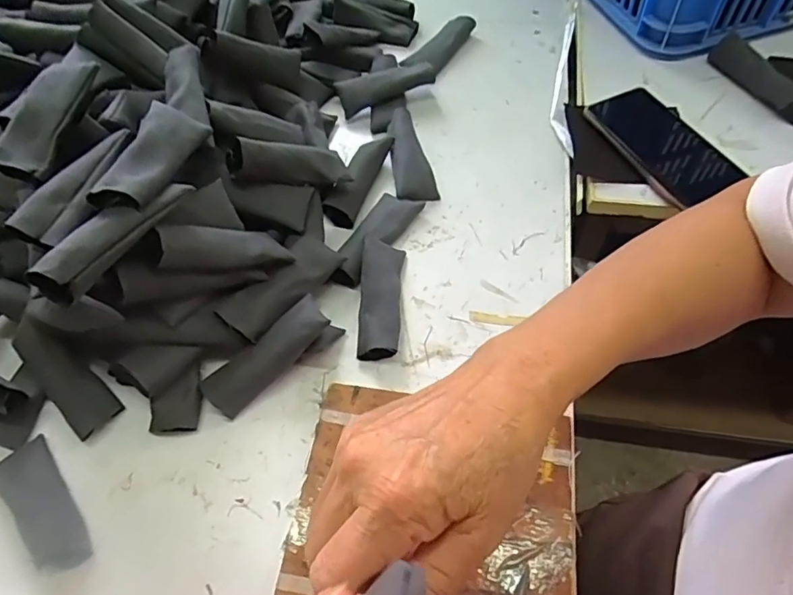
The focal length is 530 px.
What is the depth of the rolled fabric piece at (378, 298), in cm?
43.2
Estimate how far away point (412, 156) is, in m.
0.504
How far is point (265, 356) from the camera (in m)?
0.393
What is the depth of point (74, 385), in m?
0.400
